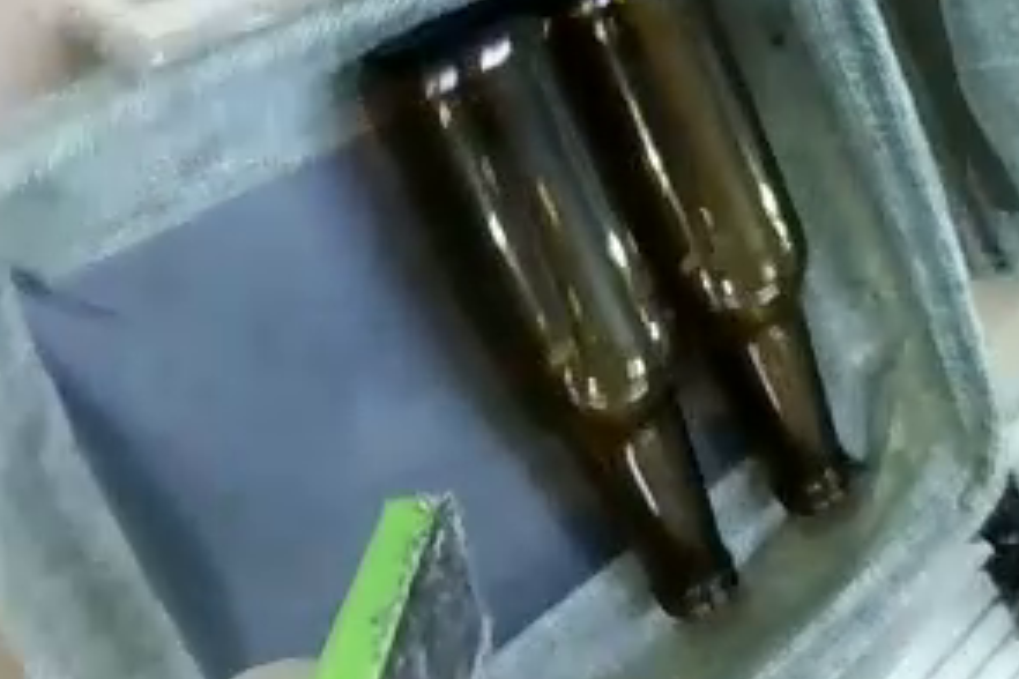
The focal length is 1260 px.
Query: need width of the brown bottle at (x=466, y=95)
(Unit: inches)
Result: 1.9 inches
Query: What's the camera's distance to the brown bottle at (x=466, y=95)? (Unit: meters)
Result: 0.322 meters
